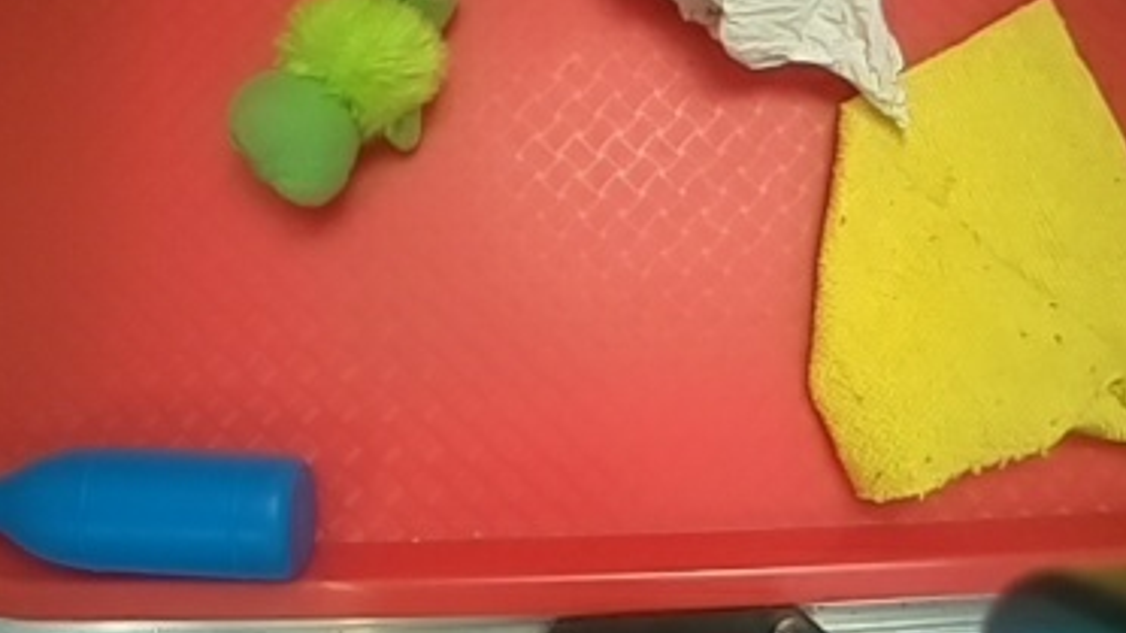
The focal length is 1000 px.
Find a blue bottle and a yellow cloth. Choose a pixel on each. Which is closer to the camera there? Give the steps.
Blue bottle: pixel (125, 513), depth ≈ 25.6 cm
Yellow cloth: pixel (1018, 274), depth ≈ 28.3 cm
Depths: 25.6 < 28.3
Answer: blue bottle
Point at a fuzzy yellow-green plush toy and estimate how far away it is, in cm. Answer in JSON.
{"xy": [346, 86], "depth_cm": 27.0}
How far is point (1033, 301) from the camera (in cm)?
28.2
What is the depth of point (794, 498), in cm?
28.4
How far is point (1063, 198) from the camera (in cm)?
28.6
